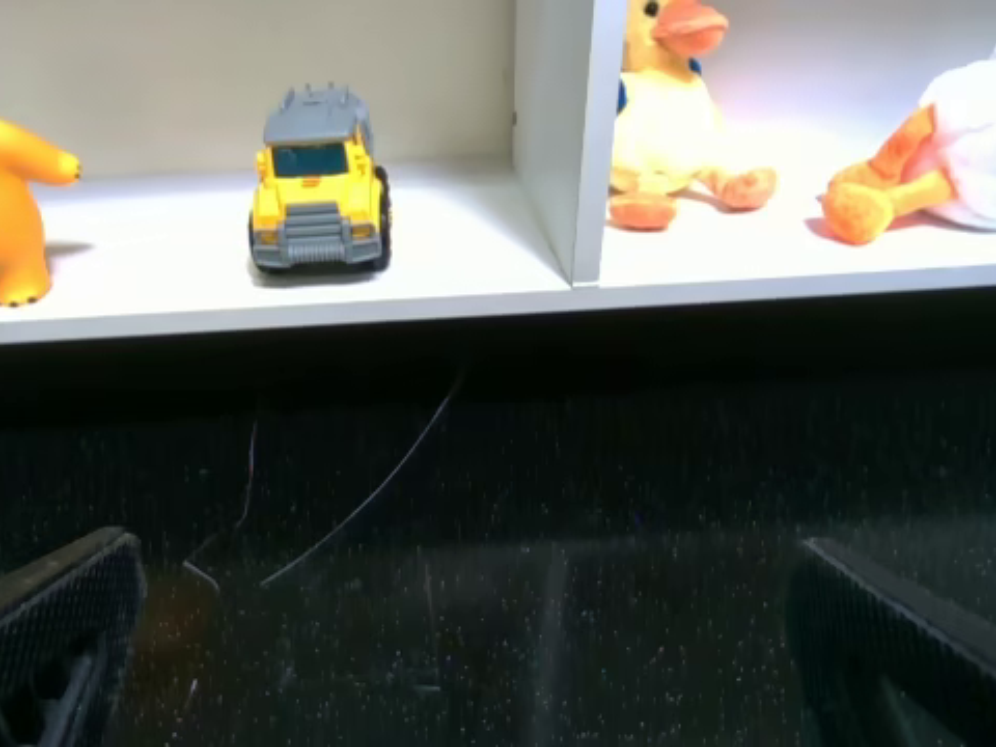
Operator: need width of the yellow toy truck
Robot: 2.2 inches
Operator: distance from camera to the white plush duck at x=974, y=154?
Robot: 11.8 inches
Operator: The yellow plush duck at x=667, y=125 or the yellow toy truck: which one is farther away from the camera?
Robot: the yellow plush duck
